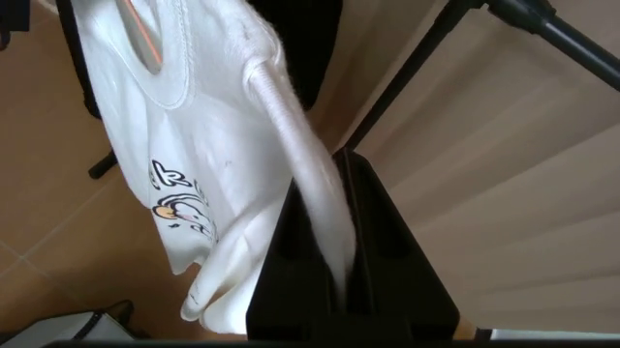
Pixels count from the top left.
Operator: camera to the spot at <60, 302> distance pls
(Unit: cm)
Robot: 102.0 cm
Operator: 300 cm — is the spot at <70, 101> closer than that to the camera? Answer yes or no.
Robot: yes
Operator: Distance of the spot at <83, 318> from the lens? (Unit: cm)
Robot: 83.9 cm
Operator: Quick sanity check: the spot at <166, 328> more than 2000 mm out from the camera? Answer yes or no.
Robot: no
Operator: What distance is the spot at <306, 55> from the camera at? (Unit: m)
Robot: 0.767 m
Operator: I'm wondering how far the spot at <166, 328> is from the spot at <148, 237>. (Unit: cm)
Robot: 33.7 cm
